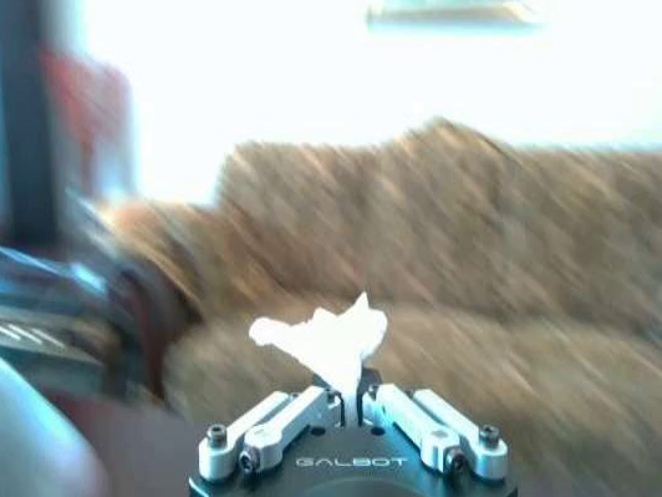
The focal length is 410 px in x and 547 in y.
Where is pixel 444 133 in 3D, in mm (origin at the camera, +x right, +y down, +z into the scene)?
(498, -378, 1799)

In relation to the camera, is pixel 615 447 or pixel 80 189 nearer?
pixel 615 447

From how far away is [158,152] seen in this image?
2.307 meters

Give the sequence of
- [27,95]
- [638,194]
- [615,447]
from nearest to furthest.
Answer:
[615,447], [638,194], [27,95]

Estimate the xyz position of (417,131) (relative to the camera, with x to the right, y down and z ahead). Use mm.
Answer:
(393, -402, 1870)

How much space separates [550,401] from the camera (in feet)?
3.697

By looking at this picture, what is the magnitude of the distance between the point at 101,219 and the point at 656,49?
2556 mm

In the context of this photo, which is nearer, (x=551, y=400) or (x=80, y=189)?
(x=551, y=400)

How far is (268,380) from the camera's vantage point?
1.250 metres

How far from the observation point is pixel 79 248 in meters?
2.106

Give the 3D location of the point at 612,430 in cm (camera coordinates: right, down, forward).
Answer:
(71.7, 34.8, 104.9)

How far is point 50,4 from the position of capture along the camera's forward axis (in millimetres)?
2285

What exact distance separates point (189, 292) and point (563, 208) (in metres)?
1.433

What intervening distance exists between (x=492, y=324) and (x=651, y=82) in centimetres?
107.5

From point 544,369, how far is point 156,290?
1.277 metres

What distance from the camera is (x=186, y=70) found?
221.5cm

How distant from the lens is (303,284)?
1.812 m

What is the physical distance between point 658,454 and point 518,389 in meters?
0.322

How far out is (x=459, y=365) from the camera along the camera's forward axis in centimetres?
123.1

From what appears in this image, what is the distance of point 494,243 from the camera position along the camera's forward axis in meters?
1.676

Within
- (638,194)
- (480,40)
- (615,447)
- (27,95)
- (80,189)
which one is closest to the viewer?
(615,447)

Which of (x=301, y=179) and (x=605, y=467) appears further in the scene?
(x=301, y=179)

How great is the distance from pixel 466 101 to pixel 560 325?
86.0 cm
